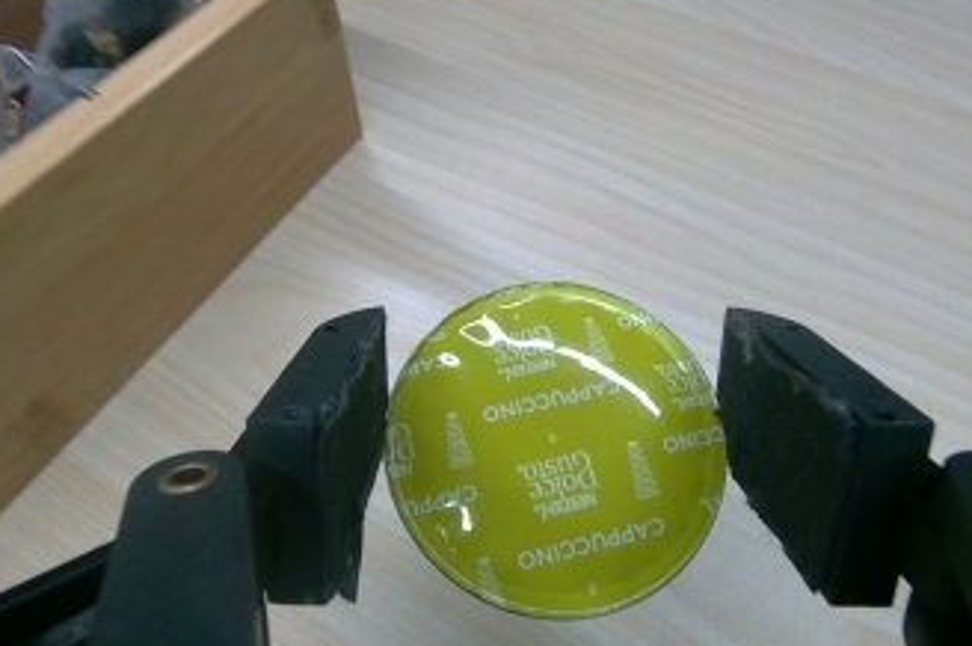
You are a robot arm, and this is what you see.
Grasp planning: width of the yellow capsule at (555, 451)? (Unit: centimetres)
About 4.3 cm.
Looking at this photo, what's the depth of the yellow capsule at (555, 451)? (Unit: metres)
About 0.080 m.
